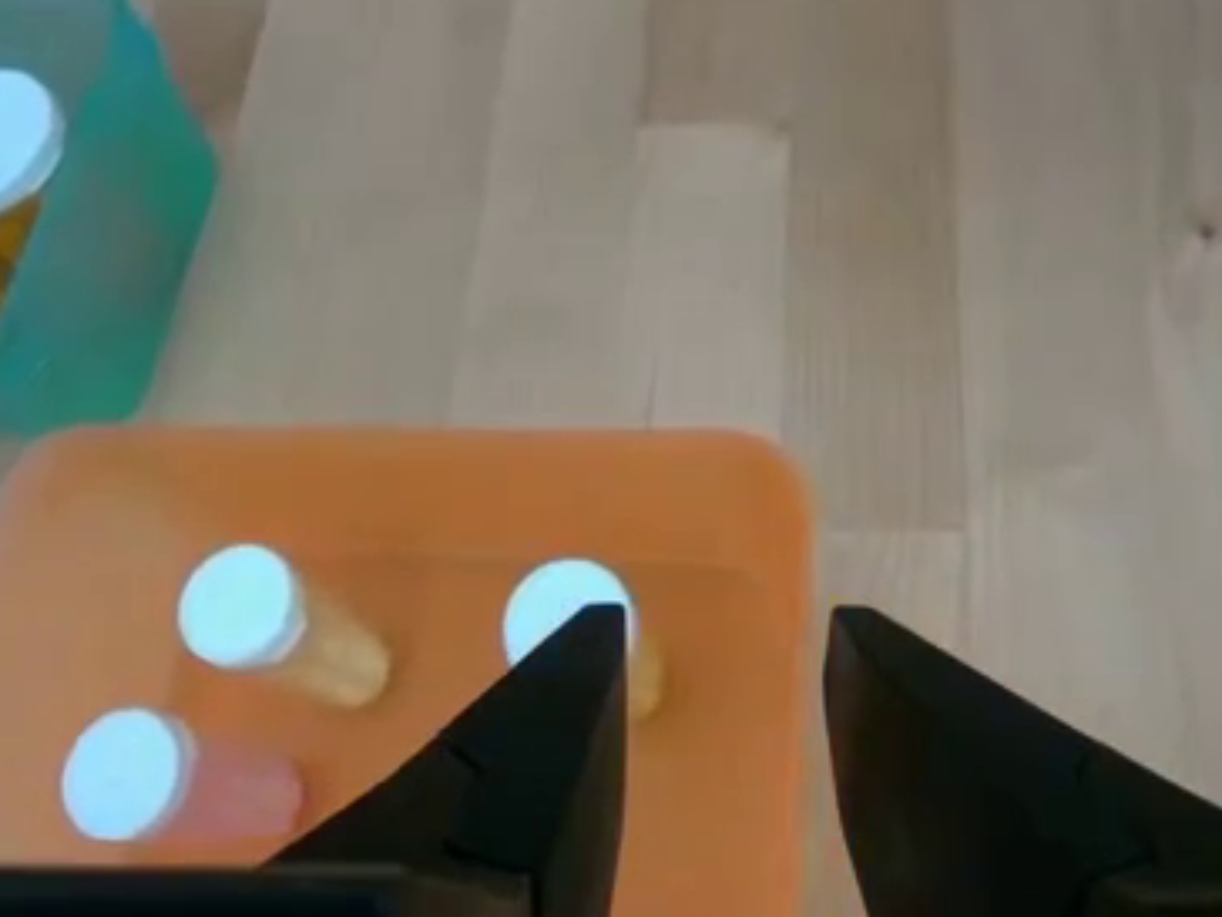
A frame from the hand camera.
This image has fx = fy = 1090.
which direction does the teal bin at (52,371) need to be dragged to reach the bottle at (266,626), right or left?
Right.

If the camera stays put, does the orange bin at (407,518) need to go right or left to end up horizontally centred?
Right.

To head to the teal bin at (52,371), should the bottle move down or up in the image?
Up.

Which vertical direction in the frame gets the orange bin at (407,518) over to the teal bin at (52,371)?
Up.

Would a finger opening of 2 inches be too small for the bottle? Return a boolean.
False

